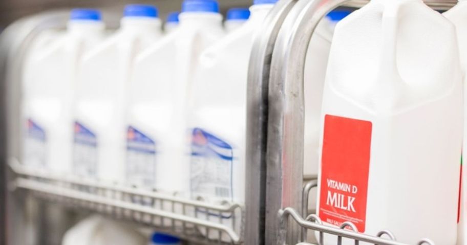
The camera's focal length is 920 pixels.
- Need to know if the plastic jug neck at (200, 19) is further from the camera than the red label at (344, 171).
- yes
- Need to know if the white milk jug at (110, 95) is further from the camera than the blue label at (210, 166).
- yes
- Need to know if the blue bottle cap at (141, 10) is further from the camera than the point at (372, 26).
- yes
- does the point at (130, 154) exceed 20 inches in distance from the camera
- yes
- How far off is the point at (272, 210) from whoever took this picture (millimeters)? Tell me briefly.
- The z-distance from the camera to the point at (272, 210) is 829 millimeters.
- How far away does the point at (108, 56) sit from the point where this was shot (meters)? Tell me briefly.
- Seen from the camera, the point at (108, 56) lies at a depth of 1.062 meters.
